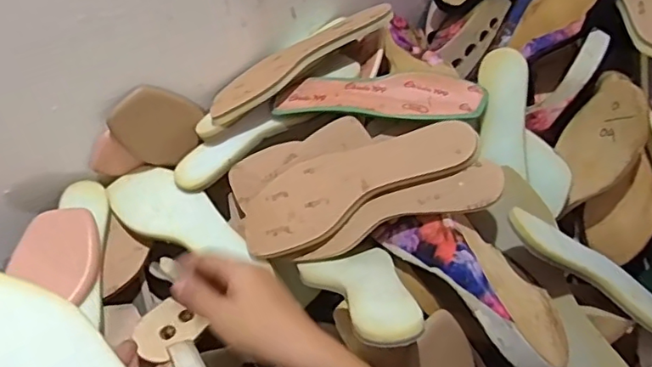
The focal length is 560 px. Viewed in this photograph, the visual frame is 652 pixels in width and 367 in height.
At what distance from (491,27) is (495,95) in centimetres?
17.9

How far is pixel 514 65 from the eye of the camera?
1.935ft

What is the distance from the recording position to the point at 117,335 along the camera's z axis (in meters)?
0.572

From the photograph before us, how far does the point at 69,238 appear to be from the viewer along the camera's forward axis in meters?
0.579

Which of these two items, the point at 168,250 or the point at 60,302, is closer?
the point at 60,302

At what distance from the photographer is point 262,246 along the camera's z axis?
0.560 meters

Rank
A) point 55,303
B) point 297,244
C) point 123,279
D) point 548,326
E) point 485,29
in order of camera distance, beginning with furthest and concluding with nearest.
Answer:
point 485,29 → point 123,279 → point 297,244 → point 548,326 → point 55,303

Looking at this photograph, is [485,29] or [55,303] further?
[485,29]

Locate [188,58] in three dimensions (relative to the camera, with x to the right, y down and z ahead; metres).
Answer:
(-0.154, -0.140, 0.624)

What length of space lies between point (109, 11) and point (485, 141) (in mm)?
403

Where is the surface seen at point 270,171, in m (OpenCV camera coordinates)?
(-0.061, -0.014, 0.612)

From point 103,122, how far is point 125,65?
0.071 meters

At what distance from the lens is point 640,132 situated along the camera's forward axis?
57.2 cm

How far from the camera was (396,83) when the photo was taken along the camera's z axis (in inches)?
23.83

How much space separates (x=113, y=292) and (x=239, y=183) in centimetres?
17.7

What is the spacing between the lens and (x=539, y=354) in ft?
1.527

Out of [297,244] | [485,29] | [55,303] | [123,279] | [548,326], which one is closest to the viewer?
[55,303]

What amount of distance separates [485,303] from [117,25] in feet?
1.415

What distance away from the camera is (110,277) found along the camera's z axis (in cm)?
60.3

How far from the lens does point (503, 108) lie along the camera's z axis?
594 millimetres

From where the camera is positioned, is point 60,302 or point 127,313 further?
point 127,313

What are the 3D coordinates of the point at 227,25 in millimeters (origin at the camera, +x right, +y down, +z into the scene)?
(-112, -178, 631)

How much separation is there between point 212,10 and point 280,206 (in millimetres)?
226
